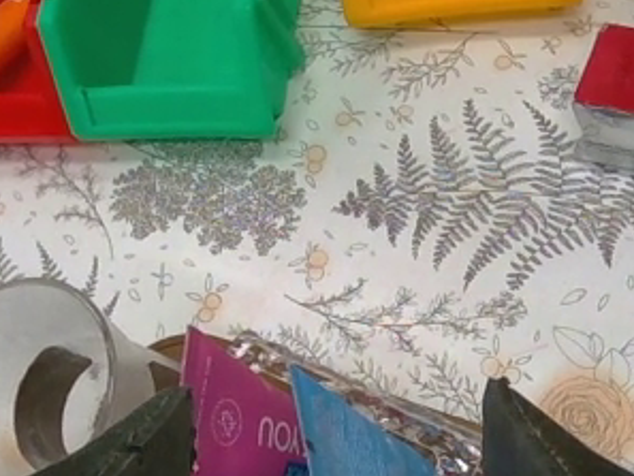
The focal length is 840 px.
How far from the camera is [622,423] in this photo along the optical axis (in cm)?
35.4

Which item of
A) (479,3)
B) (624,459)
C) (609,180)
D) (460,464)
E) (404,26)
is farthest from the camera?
(404,26)

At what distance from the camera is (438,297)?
0.402 metres

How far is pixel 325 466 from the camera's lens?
8.64 inches

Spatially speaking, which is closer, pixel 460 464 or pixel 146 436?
pixel 146 436

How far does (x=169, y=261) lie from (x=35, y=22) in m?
0.141

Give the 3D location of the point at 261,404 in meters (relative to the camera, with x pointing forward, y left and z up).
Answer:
(0.259, 0.017, -0.052)

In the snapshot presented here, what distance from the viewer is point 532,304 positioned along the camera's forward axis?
0.386 metres

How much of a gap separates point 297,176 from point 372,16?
3.58 inches

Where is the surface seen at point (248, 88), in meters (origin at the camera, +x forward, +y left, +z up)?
(0.427, 0.034, 0.074)

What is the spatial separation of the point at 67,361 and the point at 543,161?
24.1 centimetres

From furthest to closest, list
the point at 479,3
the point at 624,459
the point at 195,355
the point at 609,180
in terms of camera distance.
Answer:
1. the point at 479,3
2. the point at 609,180
3. the point at 624,459
4. the point at 195,355

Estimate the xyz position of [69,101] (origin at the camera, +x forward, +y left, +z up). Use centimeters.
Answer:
(46.1, 13.3, 7.3)

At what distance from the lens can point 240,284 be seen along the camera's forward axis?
17.39 inches

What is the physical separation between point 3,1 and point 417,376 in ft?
1.134

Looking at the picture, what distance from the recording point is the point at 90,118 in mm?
464

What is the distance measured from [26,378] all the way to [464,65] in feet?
0.871

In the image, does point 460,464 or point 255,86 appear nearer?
point 460,464

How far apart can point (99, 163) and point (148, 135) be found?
5.6 centimetres

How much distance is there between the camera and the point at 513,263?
39.6 cm

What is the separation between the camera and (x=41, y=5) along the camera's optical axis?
447mm

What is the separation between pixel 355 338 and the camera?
16.12 inches
